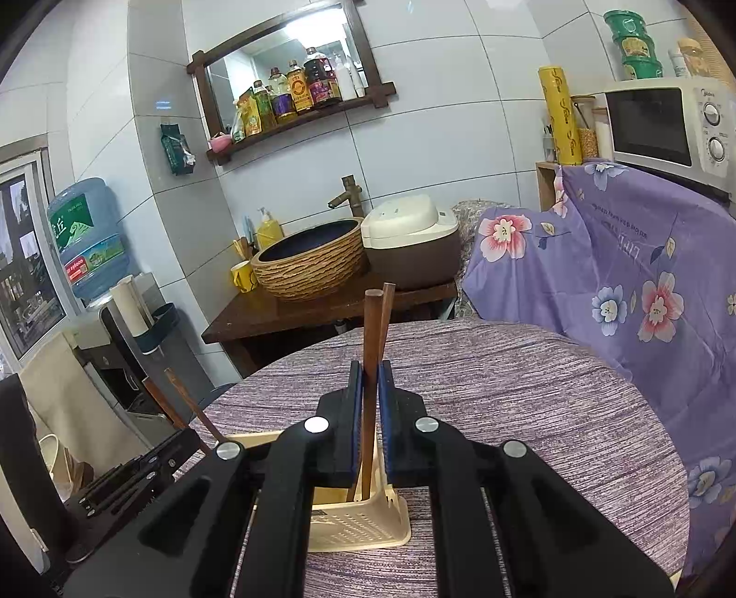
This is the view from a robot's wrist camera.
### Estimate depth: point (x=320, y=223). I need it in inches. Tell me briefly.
The distance between the lens and point (x=320, y=223) is 43.7 inches.

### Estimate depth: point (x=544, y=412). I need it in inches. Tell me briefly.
The distance between the lens and point (x=544, y=412) is 11.6 inches.

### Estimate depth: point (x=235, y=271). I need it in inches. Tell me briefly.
The distance between the lens and point (x=235, y=271) is 40.4 inches.

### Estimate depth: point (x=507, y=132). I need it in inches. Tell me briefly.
The distance between the lens and point (x=507, y=132) is 34.5 inches.

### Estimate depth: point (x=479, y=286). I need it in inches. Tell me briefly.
The distance between the lens and point (x=479, y=286) is 25.7 inches.

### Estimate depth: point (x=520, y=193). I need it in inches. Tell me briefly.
The distance between the lens and point (x=520, y=193) is 38.8 inches.

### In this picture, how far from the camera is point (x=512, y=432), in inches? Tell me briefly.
Point (x=512, y=432) lies at roughly 11.4 inches from the camera.

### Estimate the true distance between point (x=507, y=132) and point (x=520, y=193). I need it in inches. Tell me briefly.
The 3D distance between point (x=507, y=132) and point (x=520, y=193) comes to 10.1 inches.

